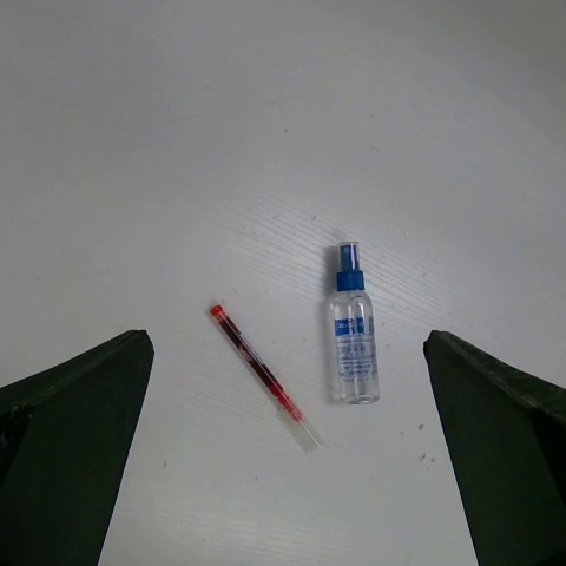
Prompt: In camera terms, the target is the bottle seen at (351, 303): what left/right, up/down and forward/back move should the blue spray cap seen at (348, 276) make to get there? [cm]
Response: 0.3 centimetres right; 2.2 centimetres down; 0.1 centimetres back

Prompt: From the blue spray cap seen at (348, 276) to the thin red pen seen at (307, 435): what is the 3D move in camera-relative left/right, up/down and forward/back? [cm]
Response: 3.3 centimetres left; 12.9 centimetres down; 0.3 centimetres forward

